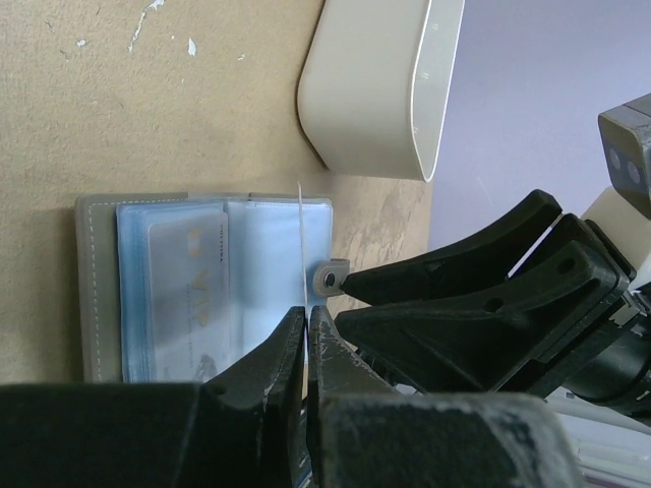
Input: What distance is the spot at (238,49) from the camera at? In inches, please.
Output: ~8.1in
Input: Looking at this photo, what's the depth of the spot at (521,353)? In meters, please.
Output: ~0.172m
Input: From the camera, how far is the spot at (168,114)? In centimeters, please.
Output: ~16.9cm
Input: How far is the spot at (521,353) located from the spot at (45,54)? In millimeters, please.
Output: ~210mm
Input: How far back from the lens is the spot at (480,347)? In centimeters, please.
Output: ~18.7cm
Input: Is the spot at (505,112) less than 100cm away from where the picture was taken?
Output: yes
